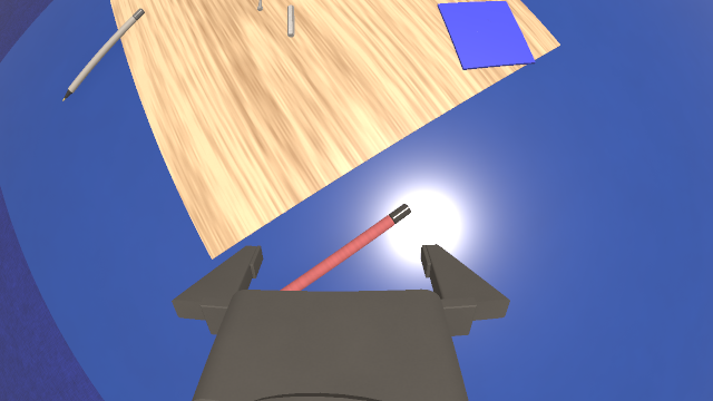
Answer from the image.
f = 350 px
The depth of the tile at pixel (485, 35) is 265 mm.
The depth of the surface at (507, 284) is 232 mm.
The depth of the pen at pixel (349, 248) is 230 mm.
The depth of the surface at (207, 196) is 245 mm.
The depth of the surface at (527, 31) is 269 mm.
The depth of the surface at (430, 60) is 263 mm.
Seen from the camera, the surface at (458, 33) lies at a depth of 265 mm.
